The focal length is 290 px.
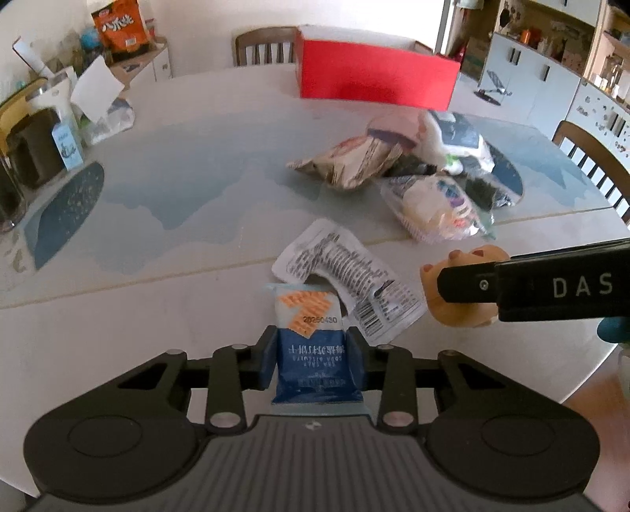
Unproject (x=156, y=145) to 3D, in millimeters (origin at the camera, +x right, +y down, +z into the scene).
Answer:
(-212, -158, 339)

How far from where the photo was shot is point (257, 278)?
0.22 m

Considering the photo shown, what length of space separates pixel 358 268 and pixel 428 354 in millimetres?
79

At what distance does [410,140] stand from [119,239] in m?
0.38

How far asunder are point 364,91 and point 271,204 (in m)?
0.32

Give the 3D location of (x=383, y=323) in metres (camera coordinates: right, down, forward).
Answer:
(0.048, 0.042, 0.192)

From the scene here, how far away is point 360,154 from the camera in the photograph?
0.24 m

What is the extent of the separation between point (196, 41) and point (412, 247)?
1.27m

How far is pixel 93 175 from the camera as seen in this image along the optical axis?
301mm

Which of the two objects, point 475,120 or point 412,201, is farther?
point 475,120

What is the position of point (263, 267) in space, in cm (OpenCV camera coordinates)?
(-3.8, 0.4, 22.4)

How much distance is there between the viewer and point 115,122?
1.163 ft

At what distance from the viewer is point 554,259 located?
71 mm

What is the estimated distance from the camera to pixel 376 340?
186mm

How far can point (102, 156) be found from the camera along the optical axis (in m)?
0.33

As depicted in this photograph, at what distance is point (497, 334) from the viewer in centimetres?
19.4

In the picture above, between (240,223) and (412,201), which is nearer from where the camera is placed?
(412,201)

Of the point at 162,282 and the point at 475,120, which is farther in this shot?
the point at 475,120

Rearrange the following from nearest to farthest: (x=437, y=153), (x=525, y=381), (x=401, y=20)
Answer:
(x=525, y=381) < (x=437, y=153) < (x=401, y=20)

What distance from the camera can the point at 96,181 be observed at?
0.29m

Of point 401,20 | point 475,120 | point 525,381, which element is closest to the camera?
point 525,381

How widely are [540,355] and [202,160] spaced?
15.65 inches

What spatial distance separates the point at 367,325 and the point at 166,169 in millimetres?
280
